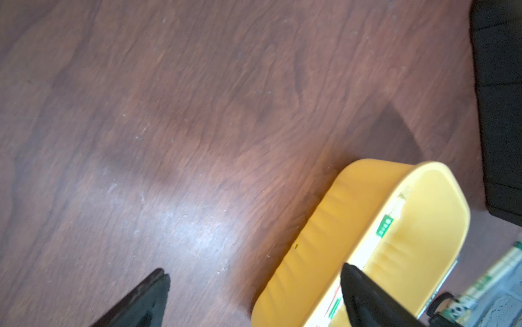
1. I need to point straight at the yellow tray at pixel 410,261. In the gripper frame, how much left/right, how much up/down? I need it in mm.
Right 207 mm and down 132 mm.
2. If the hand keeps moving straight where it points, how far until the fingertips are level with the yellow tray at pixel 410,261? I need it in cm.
10.3 cm.
